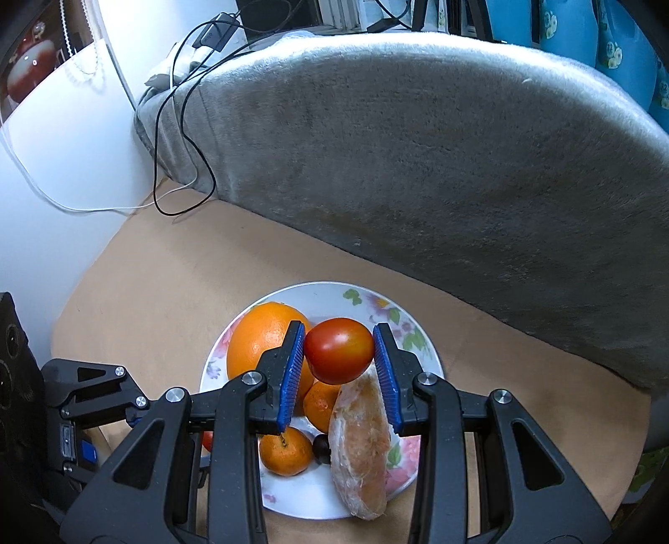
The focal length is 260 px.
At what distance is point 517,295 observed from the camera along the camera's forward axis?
0.150 metres

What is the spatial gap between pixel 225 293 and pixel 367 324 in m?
0.153

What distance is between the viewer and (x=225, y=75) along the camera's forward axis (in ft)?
0.508

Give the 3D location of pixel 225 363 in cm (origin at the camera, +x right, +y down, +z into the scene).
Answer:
(-8.9, 8.0, 18.2)

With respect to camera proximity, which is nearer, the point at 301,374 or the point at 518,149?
the point at 518,149

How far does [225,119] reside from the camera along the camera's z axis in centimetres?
19.5

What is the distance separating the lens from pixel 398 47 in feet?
0.286

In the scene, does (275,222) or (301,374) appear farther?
(275,222)

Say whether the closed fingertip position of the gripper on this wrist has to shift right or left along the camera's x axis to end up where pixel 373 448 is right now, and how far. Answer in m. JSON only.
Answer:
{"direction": "right", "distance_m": 0.018}

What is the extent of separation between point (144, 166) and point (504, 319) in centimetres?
62.2

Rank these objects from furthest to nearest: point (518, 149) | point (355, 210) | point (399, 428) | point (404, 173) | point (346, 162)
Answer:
point (355, 210) → point (346, 162) → point (404, 173) → point (518, 149) → point (399, 428)

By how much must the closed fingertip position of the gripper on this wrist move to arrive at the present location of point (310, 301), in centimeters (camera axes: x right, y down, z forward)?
(-2.1, -0.6, 7.4)

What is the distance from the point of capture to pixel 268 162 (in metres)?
0.213

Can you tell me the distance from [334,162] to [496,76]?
11.9 centimetres

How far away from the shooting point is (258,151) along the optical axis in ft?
0.682

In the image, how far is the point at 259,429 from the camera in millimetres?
65

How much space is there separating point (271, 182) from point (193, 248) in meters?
0.154

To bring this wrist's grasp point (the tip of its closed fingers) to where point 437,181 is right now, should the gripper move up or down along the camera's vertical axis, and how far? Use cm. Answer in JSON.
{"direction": "up", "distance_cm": 8.2}

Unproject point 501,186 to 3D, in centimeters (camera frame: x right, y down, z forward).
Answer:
(8.3, -3.9, 10.6)

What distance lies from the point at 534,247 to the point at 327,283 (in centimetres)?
15.1

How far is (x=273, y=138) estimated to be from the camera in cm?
18.3

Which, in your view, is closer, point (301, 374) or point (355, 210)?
point (301, 374)

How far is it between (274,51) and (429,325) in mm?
239

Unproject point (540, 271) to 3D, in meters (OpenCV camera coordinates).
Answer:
(0.126, 0.005, 0.122)

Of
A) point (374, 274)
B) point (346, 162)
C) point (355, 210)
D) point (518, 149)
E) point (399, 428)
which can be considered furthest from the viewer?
point (374, 274)

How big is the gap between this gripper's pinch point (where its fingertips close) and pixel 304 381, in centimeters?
4.9

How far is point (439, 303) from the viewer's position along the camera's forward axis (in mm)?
204
